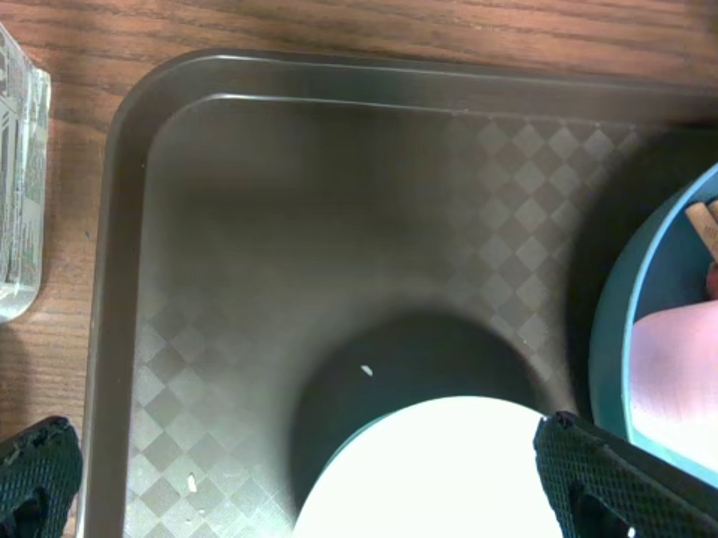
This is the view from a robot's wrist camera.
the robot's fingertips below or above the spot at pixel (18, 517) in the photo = above
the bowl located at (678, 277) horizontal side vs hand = right
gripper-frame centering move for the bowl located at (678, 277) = right by 17.1 cm; down by 2.7 cm
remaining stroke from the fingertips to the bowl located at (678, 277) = 12.6 cm
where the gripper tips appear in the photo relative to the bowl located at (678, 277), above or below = below
